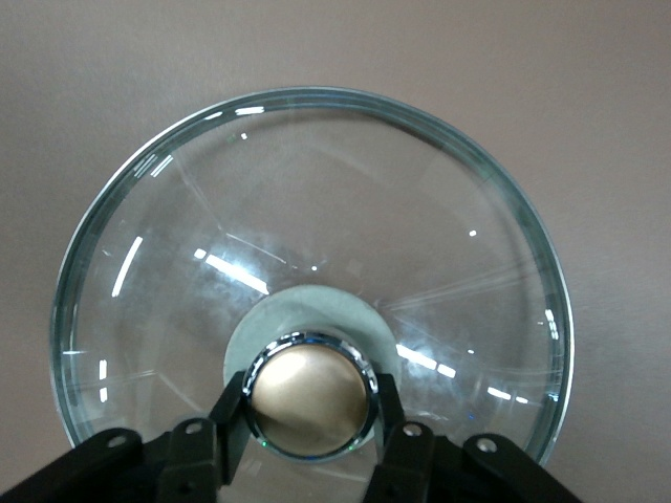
The real-world distance between the spot at pixel <591, 22> and the spot at pixel <291, 70> is approximately 143 mm.
The real-world distance between the spot at pixel <203, 431> and the spot at pixel <81, 65> is approximately 192 mm.
The real-world distance between the spot at pixel <474, 297> and the spot at pixel <559, 348> is approximately 44 mm.
The distance between the lens and the spot at pixel <203, 431> is 114 mm.
The distance between the lens and the spot at pixel <291, 70> is 197 mm.
Measured from the camera, the spot at pixel <559, 348> is 186 mm away.
